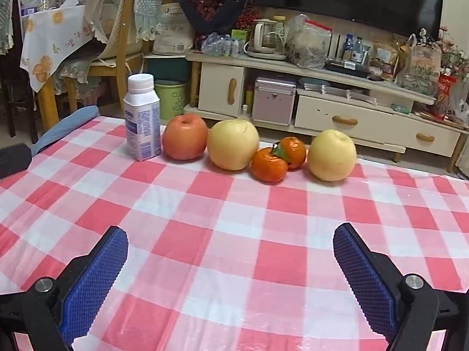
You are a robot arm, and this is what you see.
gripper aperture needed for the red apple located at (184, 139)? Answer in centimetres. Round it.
about 7 cm
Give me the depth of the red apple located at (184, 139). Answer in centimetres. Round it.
about 40 cm
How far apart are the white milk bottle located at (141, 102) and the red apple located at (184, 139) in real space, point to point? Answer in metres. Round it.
about 0.09 m
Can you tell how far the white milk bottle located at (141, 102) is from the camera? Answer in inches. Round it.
about 15 in
